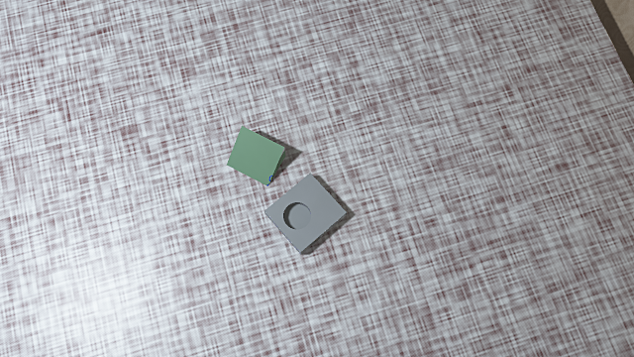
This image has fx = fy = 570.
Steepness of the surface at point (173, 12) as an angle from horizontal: 0 deg
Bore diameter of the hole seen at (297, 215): 1.2 in
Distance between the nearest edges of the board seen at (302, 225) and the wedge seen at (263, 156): 0.9 in
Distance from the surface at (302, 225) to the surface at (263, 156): 3.6 in
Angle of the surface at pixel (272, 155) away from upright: 55 deg
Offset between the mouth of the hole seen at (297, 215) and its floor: 0.3 in
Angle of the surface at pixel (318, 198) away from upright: 90 deg
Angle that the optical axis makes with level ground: 73 deg
